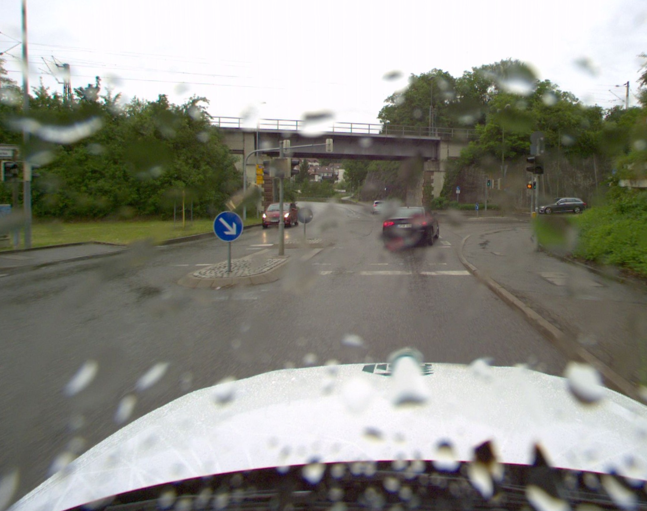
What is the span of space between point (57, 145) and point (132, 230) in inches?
605

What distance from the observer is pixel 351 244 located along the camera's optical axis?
51.1 feet

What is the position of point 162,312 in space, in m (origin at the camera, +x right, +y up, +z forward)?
(-2.85, -0.97, 8.61)

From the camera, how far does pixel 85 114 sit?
3398 cm

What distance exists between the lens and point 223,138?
145ft

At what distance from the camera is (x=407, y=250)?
528 inches

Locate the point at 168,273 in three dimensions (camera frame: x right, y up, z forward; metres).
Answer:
(-3.38, -0.33, 10.42)

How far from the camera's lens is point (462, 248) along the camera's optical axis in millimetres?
12980

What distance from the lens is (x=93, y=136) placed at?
35.1 metres

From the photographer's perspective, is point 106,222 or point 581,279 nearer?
point 581,279

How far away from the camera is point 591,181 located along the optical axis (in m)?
39.1

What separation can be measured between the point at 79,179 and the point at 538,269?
30464mm

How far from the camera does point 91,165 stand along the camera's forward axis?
31.1 m

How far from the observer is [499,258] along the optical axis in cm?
1055

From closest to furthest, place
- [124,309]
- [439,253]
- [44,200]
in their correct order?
[124,309]
[439,253]
[44,200]

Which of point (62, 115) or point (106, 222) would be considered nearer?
point (106, 222)

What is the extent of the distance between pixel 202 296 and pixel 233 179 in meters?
29.2

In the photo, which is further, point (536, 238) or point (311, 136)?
point (311, 136)

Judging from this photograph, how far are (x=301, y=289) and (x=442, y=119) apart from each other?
6516cm

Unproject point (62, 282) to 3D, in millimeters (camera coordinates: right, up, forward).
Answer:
(-5144, -460, 9698)

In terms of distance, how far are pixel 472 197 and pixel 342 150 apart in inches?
596

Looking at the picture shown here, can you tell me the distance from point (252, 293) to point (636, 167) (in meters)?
12.2

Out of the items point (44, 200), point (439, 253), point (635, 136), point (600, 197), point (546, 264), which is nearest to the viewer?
point (546, 264)
